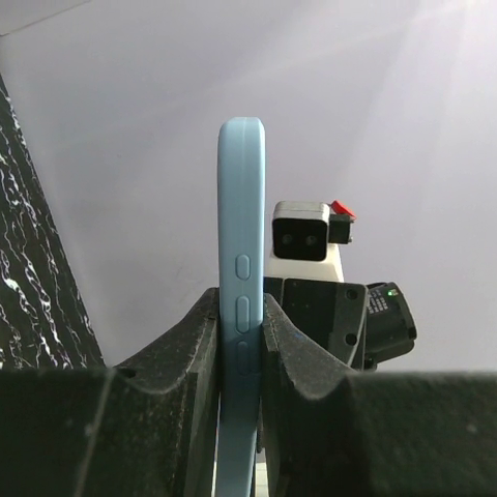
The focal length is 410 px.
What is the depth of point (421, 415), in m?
0.032
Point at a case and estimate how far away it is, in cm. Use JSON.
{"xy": [239, 239], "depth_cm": 10.6}
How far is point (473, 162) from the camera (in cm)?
69.7
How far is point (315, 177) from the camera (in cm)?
72.7
